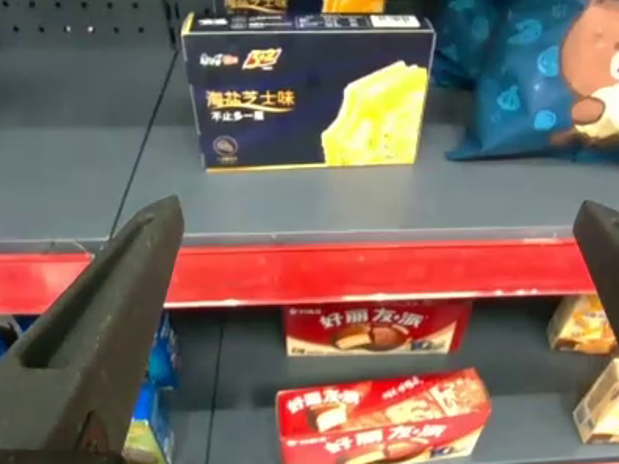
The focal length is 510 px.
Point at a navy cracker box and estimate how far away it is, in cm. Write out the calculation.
Location: (308, 83)
Endpoints: (191, 92), (425, 92)
Apparent size = 425 - 191 = 234 px
Real size ≈ 16.4 cm
Distance = focal length × real size / apparent size = 510 × 16.4 / 234 = 35.7 cm
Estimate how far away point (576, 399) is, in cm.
72.2
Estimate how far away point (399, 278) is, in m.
0.349
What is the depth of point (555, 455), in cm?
65.7
